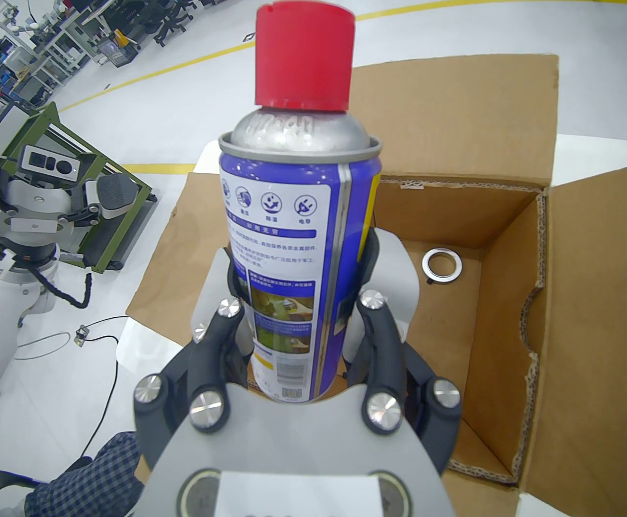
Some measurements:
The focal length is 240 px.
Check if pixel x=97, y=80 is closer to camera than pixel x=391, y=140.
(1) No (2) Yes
1
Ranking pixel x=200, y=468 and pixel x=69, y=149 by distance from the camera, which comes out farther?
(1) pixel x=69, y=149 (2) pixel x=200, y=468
1
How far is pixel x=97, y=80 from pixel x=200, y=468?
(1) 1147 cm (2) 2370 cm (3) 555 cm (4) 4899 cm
3
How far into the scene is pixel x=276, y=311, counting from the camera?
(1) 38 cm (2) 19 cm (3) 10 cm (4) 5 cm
3
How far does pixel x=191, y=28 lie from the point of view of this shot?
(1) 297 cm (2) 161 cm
1
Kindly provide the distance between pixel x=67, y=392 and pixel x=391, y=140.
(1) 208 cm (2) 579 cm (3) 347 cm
1
